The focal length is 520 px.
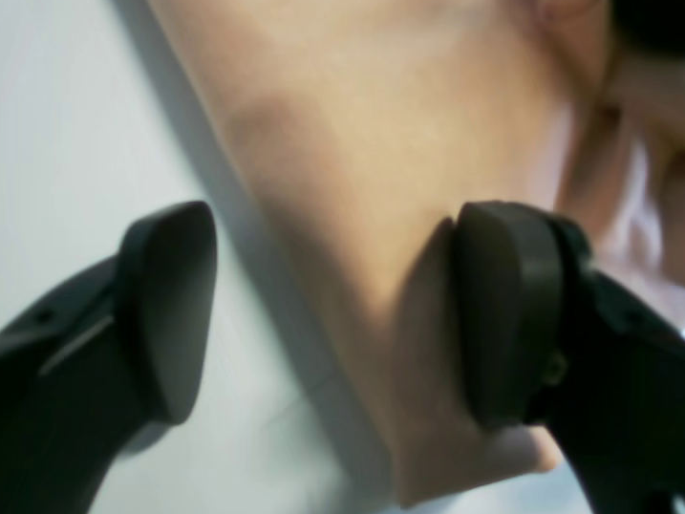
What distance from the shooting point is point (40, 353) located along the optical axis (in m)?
0.066

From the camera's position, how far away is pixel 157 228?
3.29 inches

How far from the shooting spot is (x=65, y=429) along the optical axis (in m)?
0.071

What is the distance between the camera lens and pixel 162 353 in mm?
87

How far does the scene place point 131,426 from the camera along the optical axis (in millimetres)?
88

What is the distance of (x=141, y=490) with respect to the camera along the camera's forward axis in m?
0.106

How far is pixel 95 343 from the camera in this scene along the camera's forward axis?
74mm

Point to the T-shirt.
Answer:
(387, 159)

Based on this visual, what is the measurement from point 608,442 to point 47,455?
0.078 metres

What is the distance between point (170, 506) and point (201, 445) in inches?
0.51

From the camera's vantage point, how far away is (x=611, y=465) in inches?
2.93

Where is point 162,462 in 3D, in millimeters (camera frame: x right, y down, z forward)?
(-38, 43, 108)

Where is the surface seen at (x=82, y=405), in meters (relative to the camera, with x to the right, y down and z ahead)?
(-0.037, 0.021, 0.074)

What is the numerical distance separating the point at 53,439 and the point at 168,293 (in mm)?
28
